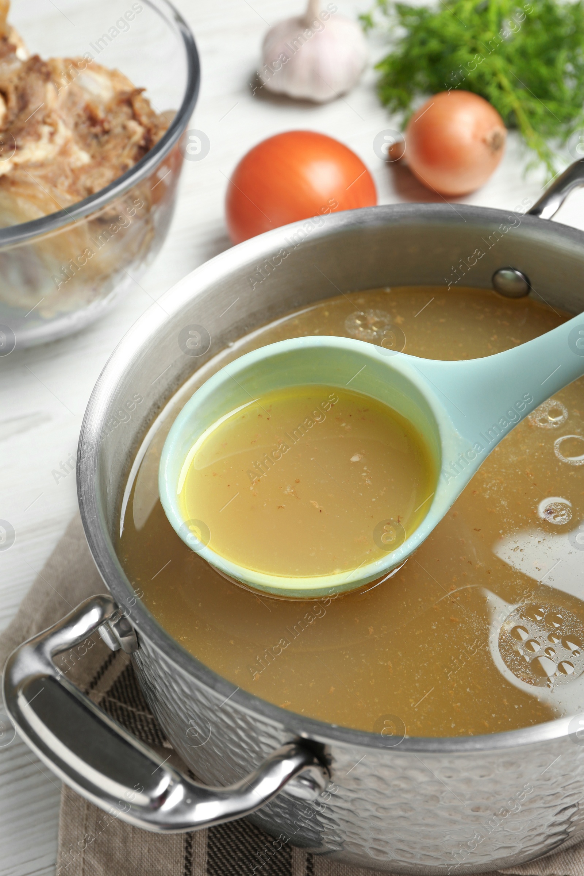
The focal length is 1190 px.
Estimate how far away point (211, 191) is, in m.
0.761
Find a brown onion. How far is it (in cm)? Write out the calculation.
Position in the image: (454, 142)
Opposite edges: (431, 187), (478, 95)
Apparent size = sqrt((478 - 431)^2 + (187 - 95)^2) = 103 px
Real size: about 6.3 cm
Depth = focal length * real size / apparent size = 1190 * 6.3 / 103 = 72.8 cm
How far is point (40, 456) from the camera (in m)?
0.657
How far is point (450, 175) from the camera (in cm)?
72.7
